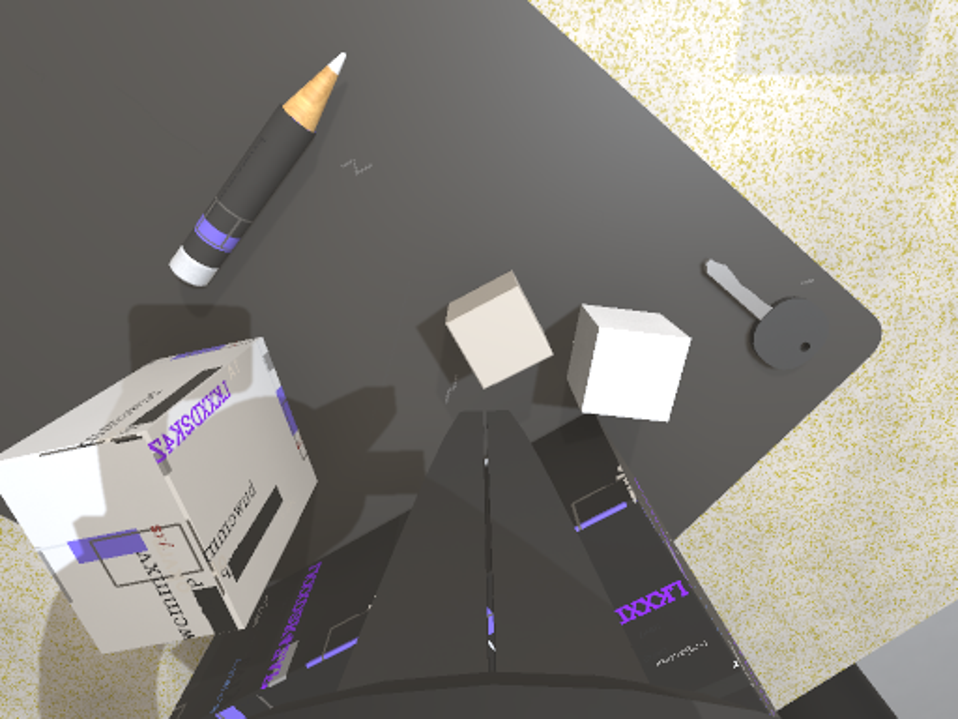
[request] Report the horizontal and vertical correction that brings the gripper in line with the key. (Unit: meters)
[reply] 0.113 to the right; 0.002 up
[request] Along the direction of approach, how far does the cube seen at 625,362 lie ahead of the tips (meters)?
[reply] 0.052
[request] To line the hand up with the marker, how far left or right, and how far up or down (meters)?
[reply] 0.074 to the left; 0.054 up
